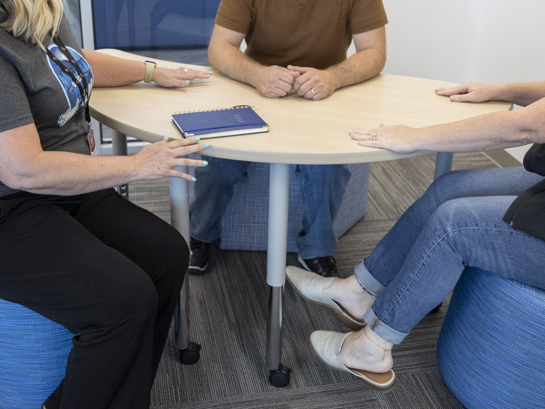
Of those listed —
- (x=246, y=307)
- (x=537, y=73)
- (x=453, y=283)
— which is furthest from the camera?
(x=537, y=73)

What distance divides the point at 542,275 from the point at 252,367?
0.86 meters

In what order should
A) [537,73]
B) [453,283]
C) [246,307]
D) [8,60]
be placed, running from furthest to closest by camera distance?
1. [537,73]
2. [246,307]
3. [453,283]
4. [8,60]

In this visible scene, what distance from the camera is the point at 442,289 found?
1.66 m

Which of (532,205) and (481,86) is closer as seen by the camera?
(532,205)

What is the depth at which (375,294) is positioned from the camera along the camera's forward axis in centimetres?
191

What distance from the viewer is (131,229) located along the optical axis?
1675 mm

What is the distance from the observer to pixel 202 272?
2.42 meters

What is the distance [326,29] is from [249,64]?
341 millimetres

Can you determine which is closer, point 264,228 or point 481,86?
point 481,86

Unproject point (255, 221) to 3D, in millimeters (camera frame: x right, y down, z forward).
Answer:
(-58, 61, 2463)

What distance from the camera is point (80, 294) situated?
145 cm

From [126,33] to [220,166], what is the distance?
1.21 m

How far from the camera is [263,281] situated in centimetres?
239

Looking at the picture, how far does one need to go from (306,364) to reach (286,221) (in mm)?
515

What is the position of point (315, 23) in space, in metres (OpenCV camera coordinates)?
(0.14, -0.59, 2.17)

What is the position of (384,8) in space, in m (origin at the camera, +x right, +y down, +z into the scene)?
(0.38, -0.67, 2.30)

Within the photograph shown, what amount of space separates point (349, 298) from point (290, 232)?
56 cm

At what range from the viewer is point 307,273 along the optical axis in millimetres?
2079

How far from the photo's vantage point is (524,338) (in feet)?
5.18

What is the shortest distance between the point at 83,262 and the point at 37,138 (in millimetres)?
275

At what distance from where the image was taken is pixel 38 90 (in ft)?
4.81

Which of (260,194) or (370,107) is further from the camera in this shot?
(260,194)
